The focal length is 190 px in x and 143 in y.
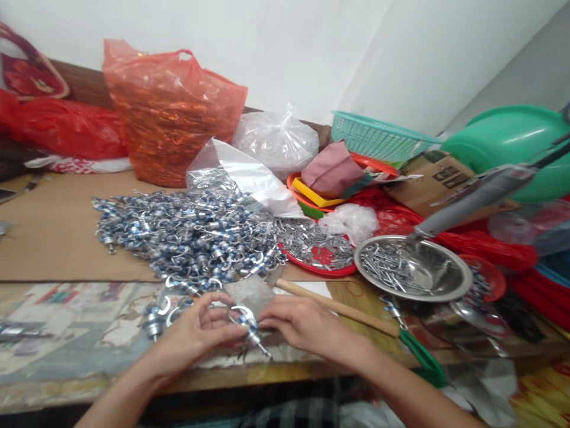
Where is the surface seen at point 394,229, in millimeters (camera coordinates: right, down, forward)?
(302, 59, 542)

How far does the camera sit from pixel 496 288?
477 mm

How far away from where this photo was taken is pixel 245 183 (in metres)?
0.496

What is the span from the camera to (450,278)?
0.444 meters

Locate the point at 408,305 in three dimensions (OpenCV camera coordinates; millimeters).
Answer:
(265, 262, 418)

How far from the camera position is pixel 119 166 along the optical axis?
55.0cm

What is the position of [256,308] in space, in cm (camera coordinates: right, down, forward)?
(-4.4, 18.8, 27.6)

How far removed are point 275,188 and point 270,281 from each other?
1.074 ft

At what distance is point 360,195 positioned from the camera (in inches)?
23.22

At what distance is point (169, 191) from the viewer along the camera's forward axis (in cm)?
51.7

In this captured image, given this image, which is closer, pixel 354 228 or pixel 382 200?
pixel 354 228

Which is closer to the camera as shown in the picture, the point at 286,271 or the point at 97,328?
the point at 97,328

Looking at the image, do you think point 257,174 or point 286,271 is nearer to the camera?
point 286,271

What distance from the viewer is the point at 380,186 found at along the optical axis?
0.582 meters

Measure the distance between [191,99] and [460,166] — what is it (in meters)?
0.645

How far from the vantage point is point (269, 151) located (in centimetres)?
51.8

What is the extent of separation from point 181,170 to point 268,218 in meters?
0.318

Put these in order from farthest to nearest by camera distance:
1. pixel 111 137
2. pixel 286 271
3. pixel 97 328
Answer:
1. pixel 111 137
2. pixel 286 271
3. pixel 97 328

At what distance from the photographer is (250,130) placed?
52.7 centimetres

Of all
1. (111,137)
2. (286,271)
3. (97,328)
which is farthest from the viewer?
(111,137)

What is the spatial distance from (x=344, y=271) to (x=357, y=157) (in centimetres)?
38.9

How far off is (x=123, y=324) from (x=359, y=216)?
560 mm

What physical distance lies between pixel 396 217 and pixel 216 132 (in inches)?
23.10
